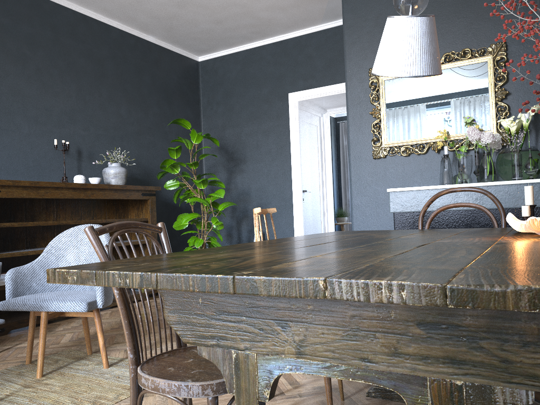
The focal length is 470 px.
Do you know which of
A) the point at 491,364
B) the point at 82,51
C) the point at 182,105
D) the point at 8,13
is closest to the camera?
the point at 491,364

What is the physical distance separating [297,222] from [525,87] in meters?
2.87

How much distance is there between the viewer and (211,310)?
99cm

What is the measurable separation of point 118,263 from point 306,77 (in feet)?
16.0

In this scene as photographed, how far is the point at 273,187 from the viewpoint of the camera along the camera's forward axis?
19.0ft

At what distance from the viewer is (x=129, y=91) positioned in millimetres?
5258

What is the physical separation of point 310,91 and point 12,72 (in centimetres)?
307

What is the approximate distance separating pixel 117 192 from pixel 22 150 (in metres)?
0.88

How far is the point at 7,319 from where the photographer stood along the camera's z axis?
367 cm

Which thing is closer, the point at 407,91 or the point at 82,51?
the point at 407,91

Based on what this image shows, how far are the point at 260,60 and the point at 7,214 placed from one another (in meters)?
3.43

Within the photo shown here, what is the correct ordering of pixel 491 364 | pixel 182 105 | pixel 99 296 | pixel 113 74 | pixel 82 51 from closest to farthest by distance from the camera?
pixel 491 364
pixel 99 296
pixel 82 51
pixel 113 74
pixel 182 105

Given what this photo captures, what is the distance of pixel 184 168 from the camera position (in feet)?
19.7

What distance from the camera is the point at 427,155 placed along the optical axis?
3755mm

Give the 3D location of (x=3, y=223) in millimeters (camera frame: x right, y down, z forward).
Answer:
(-2035, 106, 3577)

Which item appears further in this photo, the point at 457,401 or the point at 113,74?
the point at 113,74

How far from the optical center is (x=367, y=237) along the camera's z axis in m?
1.67

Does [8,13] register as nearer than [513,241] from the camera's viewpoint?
No

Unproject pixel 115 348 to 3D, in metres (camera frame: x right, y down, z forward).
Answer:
(-1.00, 0.90, 3.01)

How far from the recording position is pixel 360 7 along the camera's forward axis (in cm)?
402

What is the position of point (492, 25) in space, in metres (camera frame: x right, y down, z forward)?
(1.67, -1.39, 3.51)

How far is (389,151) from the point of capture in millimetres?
3909

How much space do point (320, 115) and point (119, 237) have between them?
5177 millimetres
